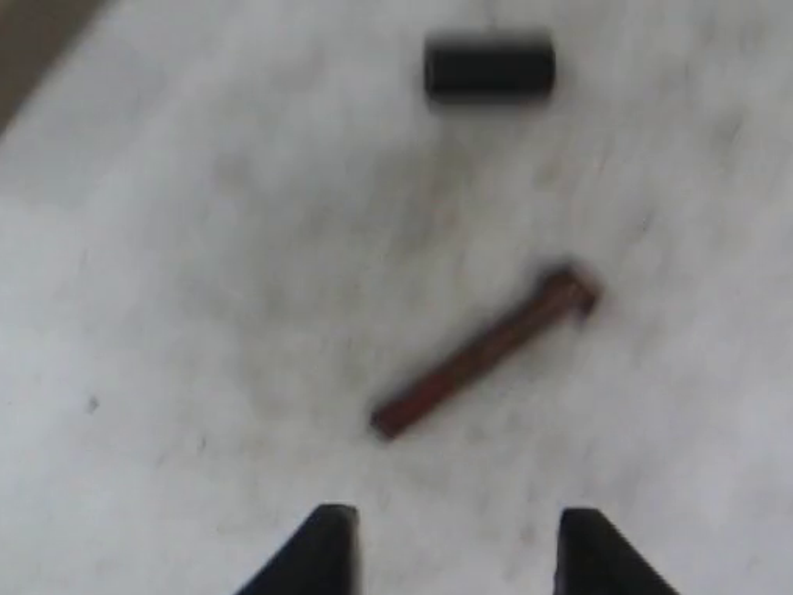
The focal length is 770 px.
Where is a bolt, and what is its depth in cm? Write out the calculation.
Pixel: (483, 352)
Opposite edges: (370, 417), (590, 278)
Apparent size = sqrt((590 - 370)**2 + (417 - 278)**2) = 260 px
Actual size ~ 8.4 cm
Distance from the camera = focal length * actual size / apparent size = 770 * 8.4 / 260 = 24.9 cm
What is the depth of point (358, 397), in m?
0.227
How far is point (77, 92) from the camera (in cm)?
21.8
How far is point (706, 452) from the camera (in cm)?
25.2
